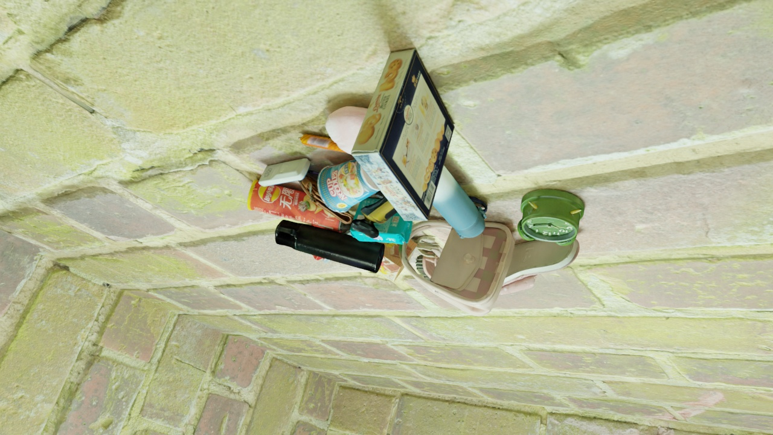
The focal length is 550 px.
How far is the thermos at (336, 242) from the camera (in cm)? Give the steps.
Opposite edges: (275, 230), (382, 259)
Real size across the line of sight ≈ 24.8 cm
Size in pixels = sqrt((382 - 275)^2 + (259 - 230)^2) = 111 px
Depth = focal length * real size / size in pixels = 550 * 24.8 / 111 = 122.9 cm
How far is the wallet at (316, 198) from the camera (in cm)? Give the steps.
Opposite edges: (306, 174), (349, 224)
Real size across the line of sight ≈ 13.6 cm
Size in pixels = sqrt((349 - 306)^2 + (224 - 174)^2) = 66 px
Depth = focal length * real size / size in pixels = 550 * 13.6 / 66 = 113.3 cm
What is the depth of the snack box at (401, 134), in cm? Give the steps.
Opposite edges: (406, 49), (421, 220)
Real size across the line of sight ≈ 25.1 cm
Size in pixels = sqrt((421 - 406)^2 + (220 - 49)^2) = 172 px
Depth = focal length * real size / size in pixels = 550 * 25.1 / 172 = 80.3 cm
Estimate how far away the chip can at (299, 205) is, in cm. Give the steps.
Opposite edges: (247, 198), (340, 221)
Real size across the line of sight ≈ 21.6 cm
Size in pixels = sqrt((340 - 247)^2 + (221 - 198)^2) = 96 px
Depth = focal length * real size / size in pixels = 550 * 21.6 / 96 = 123.8 cm
